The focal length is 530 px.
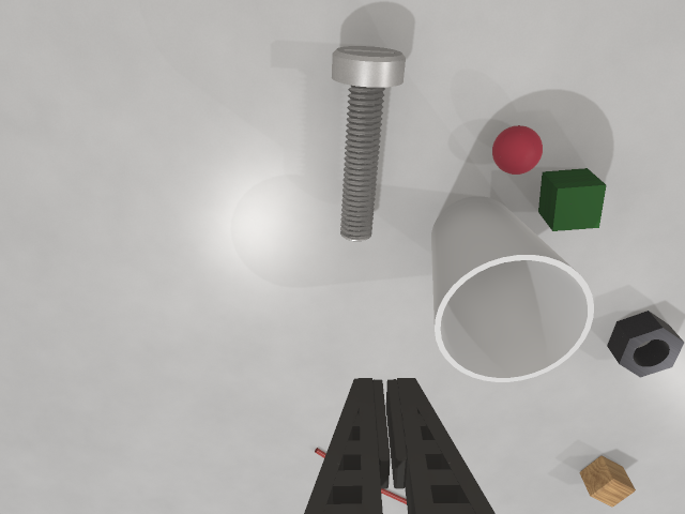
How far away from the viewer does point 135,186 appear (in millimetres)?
332

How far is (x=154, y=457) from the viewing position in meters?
0.455

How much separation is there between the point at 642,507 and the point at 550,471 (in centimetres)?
10.4

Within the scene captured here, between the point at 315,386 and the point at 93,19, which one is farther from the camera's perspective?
the point at 315,386

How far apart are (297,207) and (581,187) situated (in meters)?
0.169

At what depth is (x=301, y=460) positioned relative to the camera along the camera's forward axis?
45.6 centimetres

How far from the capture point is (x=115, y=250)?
1.164ft

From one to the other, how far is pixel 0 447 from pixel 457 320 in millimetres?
402

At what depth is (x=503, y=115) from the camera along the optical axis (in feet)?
1.014

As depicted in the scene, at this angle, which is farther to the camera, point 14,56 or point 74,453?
point 74,453

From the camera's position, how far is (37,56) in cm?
29.4

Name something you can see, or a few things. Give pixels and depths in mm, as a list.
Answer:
- bolt (363, 129): 286 mm
- cube (572, 199): 306 mm
- ball (517, 150): 292 mm
- nut (649, 352): 385 mm
- cup (504, 299): 326 mm

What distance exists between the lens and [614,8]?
0.922ft

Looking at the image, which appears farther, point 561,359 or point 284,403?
point 284,403

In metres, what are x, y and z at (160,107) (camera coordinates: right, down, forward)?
(-0.106, -0.087, 0.308)

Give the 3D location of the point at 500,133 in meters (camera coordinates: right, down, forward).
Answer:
(0.090, -0.071, 0.304)

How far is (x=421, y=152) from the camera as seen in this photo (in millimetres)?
320

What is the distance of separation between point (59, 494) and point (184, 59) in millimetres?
408
